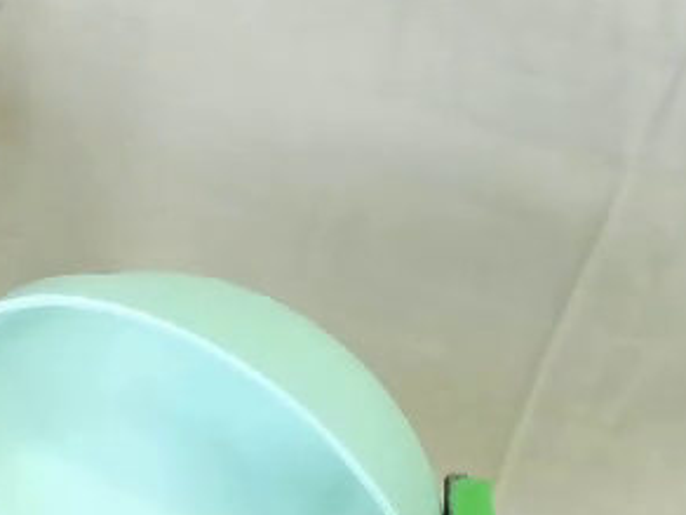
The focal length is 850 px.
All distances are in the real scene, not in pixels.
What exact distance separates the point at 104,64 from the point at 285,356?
0.922ft

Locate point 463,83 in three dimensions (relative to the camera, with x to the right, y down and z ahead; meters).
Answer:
(0.047, -0.069, 0.330)

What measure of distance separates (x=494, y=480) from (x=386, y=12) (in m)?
0.20

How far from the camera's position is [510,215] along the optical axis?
33.5 cm

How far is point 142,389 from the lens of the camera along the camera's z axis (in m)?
0.15

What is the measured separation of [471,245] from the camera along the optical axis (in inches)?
13.43

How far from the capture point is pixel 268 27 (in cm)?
34.6

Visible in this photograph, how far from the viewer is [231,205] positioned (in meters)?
0.36

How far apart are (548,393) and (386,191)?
10.6 centimetres

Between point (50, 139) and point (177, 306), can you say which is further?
point (50, 139)

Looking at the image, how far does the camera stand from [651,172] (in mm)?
317

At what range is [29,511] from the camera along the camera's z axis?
163 millimetres

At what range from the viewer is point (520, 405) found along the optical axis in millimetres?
341

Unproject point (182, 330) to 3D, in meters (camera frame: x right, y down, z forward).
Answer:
(-0.022, 0.010, 0.115)

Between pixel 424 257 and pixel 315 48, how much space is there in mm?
97

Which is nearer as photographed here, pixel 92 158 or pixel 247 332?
pixel 247 332

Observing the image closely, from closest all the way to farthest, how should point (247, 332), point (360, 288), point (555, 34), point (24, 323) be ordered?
point (247, 332)
point (24, 323)
point (555, 34)
point (360, 288)

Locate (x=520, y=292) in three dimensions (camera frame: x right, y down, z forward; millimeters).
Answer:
(71, 14, 339)

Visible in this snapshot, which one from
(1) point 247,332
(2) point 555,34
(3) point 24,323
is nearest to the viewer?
(1) point 247,332

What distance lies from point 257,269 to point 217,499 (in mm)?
204

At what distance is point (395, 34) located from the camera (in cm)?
33.3

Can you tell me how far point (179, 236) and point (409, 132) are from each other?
0.11m

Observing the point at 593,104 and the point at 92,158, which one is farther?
the point at 92,158
